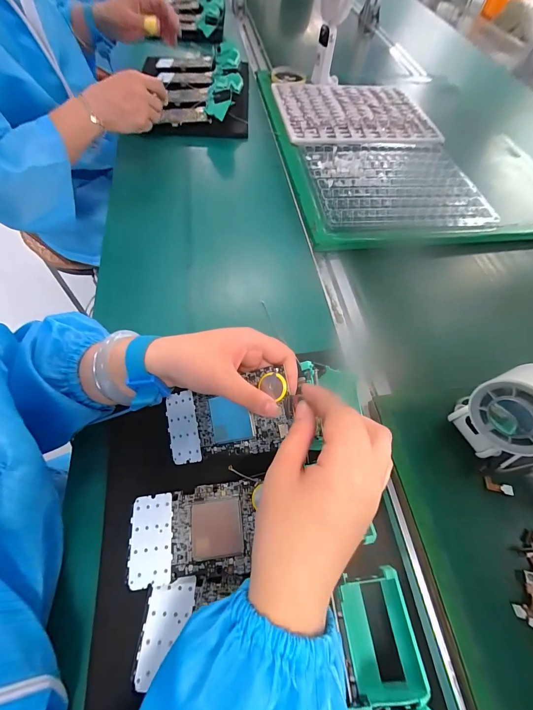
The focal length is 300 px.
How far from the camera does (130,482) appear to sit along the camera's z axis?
370 mm

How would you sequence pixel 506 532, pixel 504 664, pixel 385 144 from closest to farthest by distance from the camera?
pixel 504 664 < pixel 506 532 < pixel 385 144

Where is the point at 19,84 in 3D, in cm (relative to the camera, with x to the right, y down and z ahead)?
(-34.9, -38.3, 42.5)

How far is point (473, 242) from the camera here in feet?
1.618

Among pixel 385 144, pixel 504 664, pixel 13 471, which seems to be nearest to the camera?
pixel 13 471

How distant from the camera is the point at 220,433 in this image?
263 mm

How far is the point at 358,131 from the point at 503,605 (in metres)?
0.769

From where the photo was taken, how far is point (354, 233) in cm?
45.1

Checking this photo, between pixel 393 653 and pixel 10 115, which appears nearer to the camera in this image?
pixel 393 653

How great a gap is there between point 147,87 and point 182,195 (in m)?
0.228

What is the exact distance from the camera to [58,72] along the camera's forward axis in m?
0.486

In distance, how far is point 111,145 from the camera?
58.6 cm

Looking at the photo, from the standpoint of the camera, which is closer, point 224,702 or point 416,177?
point 224,702

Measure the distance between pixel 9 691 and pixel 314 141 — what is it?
770 mm

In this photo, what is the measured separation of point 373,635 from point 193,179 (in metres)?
0.762

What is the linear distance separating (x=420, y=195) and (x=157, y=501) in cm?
58.5

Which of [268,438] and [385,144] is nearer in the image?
[268,438]

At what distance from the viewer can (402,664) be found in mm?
218

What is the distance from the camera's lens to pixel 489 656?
223mm

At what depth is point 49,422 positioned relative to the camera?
0.855ft

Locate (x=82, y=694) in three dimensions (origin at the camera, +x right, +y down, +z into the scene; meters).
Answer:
(-0.128, 0.236, 0.209)

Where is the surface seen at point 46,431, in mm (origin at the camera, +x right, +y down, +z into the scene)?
(-193, 67, 264)

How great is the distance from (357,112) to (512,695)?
2.943ft
